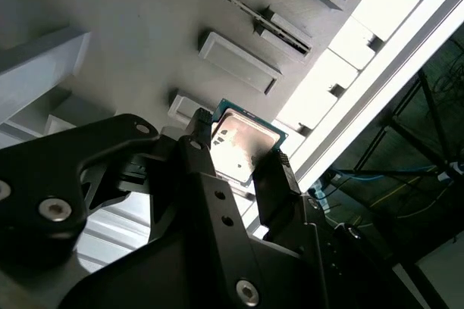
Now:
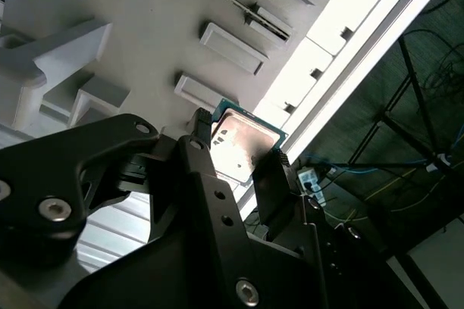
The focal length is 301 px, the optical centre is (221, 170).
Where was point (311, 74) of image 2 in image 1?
[331, 91]
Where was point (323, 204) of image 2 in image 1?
[327, 210]
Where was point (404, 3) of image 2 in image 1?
[450, 7]
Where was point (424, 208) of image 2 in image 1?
[432, 215]
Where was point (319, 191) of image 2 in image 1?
[323, 198]
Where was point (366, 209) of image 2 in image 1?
[371, 216]
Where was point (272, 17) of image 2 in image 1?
[289, 26]
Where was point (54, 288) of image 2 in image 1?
on the gripper
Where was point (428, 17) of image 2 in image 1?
hidden
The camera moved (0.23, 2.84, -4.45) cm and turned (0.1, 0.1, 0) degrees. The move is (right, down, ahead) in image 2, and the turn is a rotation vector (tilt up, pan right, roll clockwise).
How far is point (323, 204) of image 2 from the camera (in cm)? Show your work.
Match in image 1: (327, 210)
Lens distortion: small
Without the rotation = (327, 210) rotated by (-0.1, -0.1, 0) degrees = (326, 211)
Shift in y = 211 - 204 = 7 px, too small to triangulate
Depth ≈ 142.4 cm
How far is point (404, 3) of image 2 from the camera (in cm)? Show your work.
Match in image 1: (450, 7)
Lens distortion: small
Without the rotation = (450, 7) rotated by (-0.1, -0.1, 0) degrees = (449, 8)
Shift in x = 449 - 404 = 45 px
Pixels from centre = 449 - 221 = 228 px
Depth = (focal length × move right - pixels from centre × move ahead) / shift = (301 × 0.23 - 228 × (-4.45)) / 45 = (69.23 - (-1014.6)) / 45 = 1083.83 / 45 = 24.1 cm
